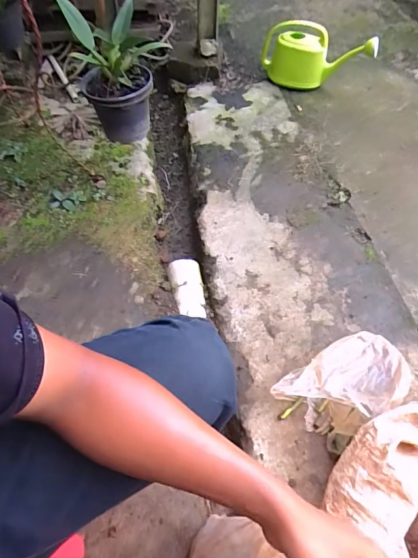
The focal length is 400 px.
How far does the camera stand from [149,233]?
114.9cm

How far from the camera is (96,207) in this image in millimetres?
1124

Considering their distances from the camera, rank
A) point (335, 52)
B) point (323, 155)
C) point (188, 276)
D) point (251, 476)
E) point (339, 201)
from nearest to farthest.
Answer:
point (251, 476) → point (188, 276) → point (339, 201) → point (323, 155) → point (335, 52)

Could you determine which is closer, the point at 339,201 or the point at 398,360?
the point at 398,360

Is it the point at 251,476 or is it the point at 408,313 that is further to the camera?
the point at 408,313

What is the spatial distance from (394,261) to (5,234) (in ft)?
3.317

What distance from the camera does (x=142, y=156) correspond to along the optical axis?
1.260 metres

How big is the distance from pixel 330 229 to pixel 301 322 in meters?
0.304

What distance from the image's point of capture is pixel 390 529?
1.905 feet

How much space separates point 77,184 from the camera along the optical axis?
3.852 ft

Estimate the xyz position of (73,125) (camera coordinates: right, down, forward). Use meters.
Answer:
(-0.447, -0.508, 1.324)

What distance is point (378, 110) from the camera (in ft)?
4.770

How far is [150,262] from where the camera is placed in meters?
1.117

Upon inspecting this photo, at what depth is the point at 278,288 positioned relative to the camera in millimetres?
972

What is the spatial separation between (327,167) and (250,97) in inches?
17.72

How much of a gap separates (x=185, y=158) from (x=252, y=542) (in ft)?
3.609

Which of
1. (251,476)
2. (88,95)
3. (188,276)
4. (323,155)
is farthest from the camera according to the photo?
(323,155)

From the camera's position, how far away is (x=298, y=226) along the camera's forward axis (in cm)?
109.4

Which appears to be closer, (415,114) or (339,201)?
(339,201)

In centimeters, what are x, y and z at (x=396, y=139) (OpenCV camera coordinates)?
(64.0, -47.7, 137.9)

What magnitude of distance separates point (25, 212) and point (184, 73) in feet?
2.759

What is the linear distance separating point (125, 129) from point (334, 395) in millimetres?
725

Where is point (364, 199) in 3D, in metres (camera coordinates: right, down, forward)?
(0.448, -0.228, 1.158)
